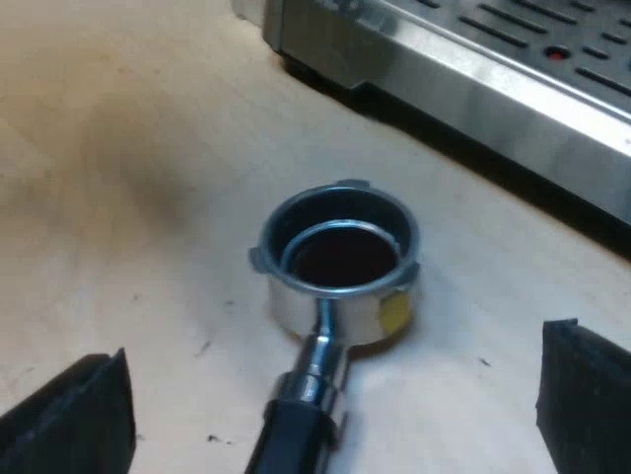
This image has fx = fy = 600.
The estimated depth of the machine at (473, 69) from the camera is 0.267 m.
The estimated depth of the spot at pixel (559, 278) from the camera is 0.256 m.
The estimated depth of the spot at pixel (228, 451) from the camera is 0.213 m.
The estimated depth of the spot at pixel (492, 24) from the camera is 0.281 m.
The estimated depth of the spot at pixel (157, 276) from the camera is 0.265 m.
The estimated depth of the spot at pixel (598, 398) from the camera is 0.088 m.
